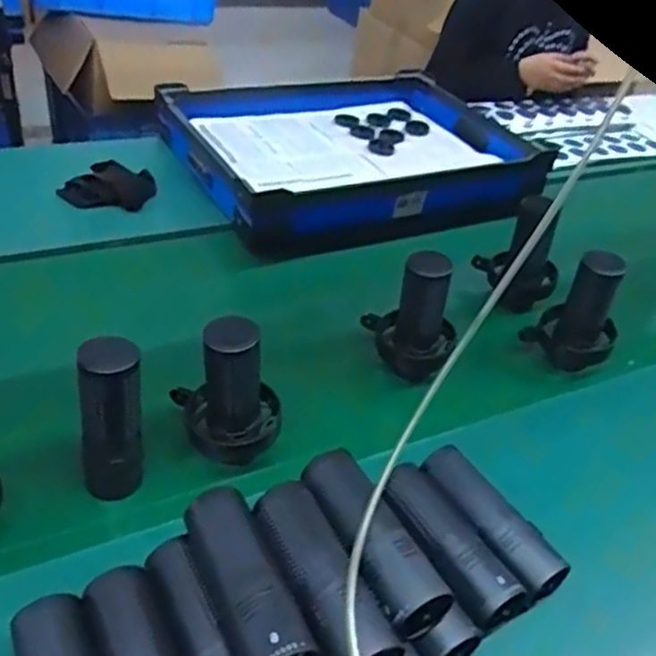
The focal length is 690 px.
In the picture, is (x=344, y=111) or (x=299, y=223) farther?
(x=344, y=111)

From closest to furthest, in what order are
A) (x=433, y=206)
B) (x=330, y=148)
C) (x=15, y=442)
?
(x=15, y=442)
(x=433, y=206)
(x=330, y=148)

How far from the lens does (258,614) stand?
49.7 centimetres

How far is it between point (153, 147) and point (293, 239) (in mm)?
505

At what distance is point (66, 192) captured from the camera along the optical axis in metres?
1.116

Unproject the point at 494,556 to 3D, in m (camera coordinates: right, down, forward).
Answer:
(0.150, 0.206, 0.623)

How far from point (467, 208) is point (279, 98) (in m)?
0.528

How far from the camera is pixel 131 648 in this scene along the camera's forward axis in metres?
0.525

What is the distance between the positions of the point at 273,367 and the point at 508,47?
1.230 m

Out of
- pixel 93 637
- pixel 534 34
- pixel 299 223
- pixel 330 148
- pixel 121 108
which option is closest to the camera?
pixel 93 637

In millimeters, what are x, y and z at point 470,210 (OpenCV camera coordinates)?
(257, -212, 1249)

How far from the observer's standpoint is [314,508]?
586 mm

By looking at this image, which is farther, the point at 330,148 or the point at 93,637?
the point at 330,148

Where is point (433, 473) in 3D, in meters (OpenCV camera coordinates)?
(0.104, 0.144, 0.684)

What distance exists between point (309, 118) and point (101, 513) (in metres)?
1.035

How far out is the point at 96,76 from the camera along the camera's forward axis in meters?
2.337

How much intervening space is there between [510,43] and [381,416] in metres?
1.260

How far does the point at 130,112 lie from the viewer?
2.413 meters

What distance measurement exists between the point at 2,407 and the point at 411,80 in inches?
48.09

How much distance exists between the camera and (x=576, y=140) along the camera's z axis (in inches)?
62.55

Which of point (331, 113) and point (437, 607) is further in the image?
point (331, 113)

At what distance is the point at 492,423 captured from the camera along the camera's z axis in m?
0.826

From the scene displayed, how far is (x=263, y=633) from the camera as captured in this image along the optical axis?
0.486 meters
